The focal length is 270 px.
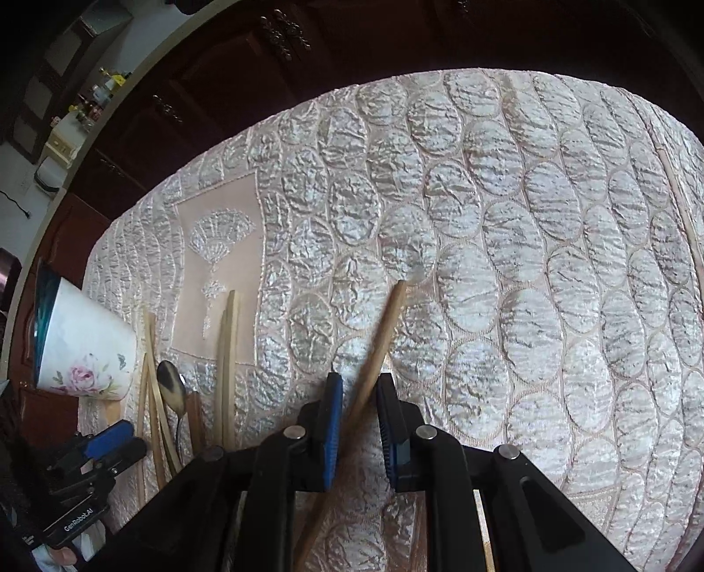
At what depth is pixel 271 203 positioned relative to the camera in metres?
0.161

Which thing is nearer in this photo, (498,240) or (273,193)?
(498,240)

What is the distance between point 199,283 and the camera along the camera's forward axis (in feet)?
0.610

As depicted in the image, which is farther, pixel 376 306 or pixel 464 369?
pixel 376 306

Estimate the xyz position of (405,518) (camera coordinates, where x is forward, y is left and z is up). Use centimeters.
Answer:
(9.3, -2.2, -9.3)

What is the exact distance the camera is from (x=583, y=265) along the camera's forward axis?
0.328 feet

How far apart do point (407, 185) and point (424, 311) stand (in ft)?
0.227

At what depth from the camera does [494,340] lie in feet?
0.363

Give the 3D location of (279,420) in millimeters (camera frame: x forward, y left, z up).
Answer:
(132, 41, -59)

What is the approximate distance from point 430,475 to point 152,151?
1098 mm

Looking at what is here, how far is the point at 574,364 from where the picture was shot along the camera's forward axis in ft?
0.304

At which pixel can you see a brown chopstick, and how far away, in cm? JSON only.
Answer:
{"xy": [379, 338], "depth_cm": 12.8}

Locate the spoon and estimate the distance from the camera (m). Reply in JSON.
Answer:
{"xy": [170, 386], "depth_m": 0.155}

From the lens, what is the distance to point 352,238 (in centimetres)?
14.7

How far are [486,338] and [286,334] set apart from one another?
0.104m

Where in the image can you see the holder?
[82, 351]

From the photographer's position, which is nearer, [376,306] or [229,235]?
[376,306]

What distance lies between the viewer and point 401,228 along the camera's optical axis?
138 millimetres

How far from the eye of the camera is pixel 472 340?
0.375 ft

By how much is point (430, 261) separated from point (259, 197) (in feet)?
0.393

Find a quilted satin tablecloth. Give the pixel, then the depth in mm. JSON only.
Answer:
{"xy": [506, 264], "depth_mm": 117}
